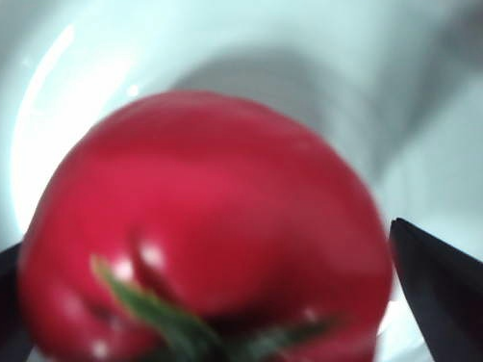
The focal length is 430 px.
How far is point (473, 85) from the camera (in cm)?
11.8
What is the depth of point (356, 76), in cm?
12.5
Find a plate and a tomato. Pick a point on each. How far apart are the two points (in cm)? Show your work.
Plate: at (353, 15), depth: about 12.0 cm
Tomato: at (215, 203), depth: about 7.1 cm
Gap in the image plane: about 5.7 cm
Depth gap = 12.0 - 7.1 = 4.9 cm
Total distance = sqrt(gap in the image plane^2 + depth gap^2) = sqrt(5.7^2 + 4.9^2) = 7.5 cm
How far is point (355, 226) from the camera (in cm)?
8.2
